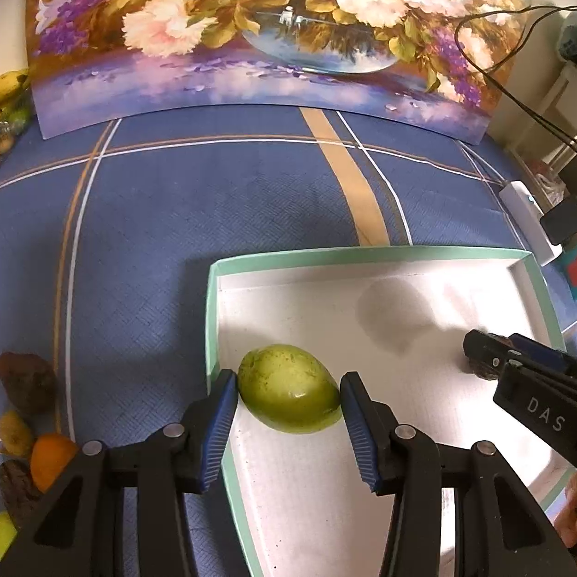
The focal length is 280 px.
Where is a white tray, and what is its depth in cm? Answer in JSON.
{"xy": [390, 313], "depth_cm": 17.3}
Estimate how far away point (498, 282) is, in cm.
20.9
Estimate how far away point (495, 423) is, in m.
0.156
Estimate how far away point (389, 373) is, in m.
0.157
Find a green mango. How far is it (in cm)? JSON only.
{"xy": [285, 386], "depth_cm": 10.7}
